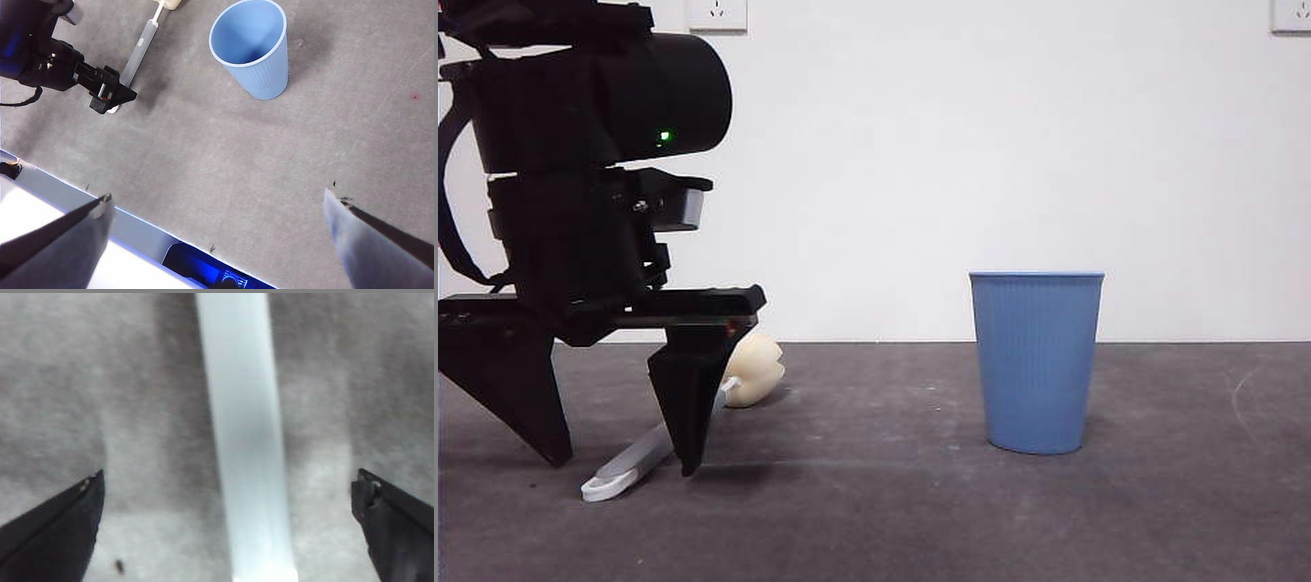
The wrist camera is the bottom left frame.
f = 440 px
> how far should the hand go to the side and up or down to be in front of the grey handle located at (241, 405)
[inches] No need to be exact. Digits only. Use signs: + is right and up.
0, 1
